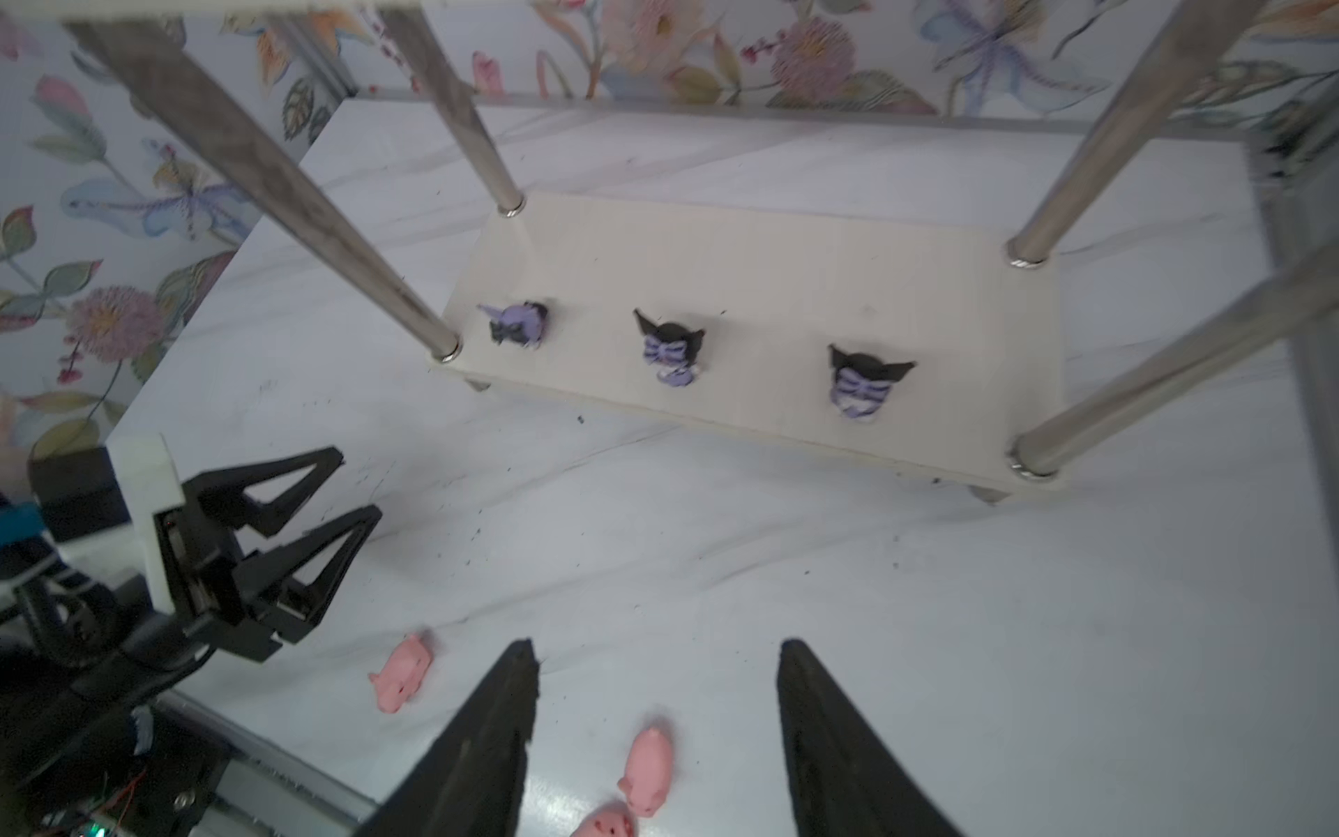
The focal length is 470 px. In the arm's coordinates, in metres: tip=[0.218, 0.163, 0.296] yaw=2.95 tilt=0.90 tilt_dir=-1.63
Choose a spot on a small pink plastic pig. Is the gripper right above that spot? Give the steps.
Small pink plastic pig: pixel (397, 681)
Spot straight below the gripper: (713, 631)
Error right in the image ≈ -0.239 m
Error up in the image ≈ -0.030 m
Image right, in the arm's axes = (cos(yaw), sin(yaw)) = (cos(2.95), sin(2.95)) = (-0.982, 0.190)
Image up, in the arm's axes = (-sin(yaw), cos(yaw)) = (-0.190, -0.982)
Move = error right * image right + error up * image up = -0.239 * (-0.982, 0.190) + (-0.030) * (-0.190, -0.982) = (0.240, -0.016) m
Goal = tip + move = (0.218, 0.163) + (0.240, -0.016) = (0.458, 0.147) m
Distance to move = sqrt(0.240^2 + (-0.016)^2) = 0.241 m
Lined up (within 0.02 m)? 0.241 >= 0.02, so no
